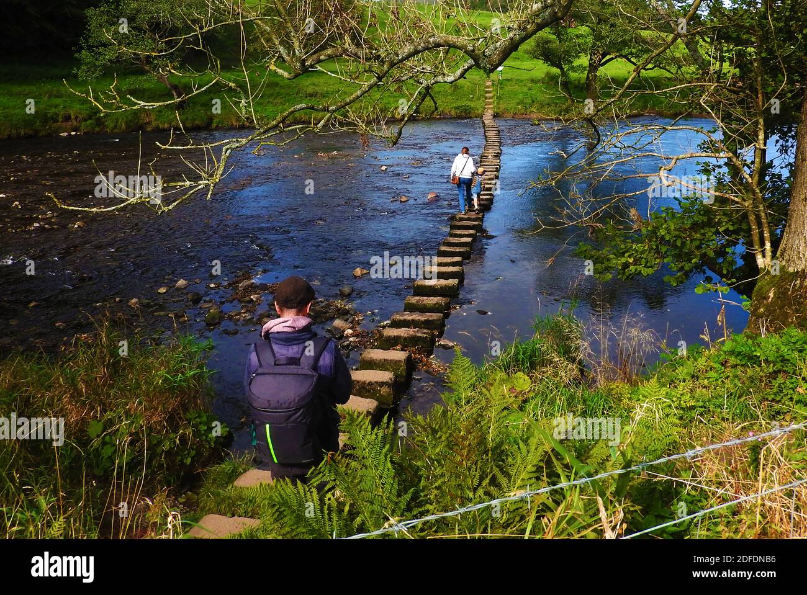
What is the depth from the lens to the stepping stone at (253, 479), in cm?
532.4
